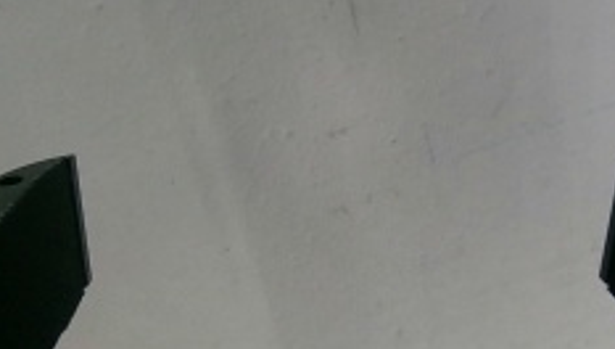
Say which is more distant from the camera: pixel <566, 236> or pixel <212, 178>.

pixel <566, 236>

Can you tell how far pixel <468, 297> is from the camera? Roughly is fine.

22 cm

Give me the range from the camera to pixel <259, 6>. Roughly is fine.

16 cm

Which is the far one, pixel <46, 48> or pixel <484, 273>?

pixel <484, 273>

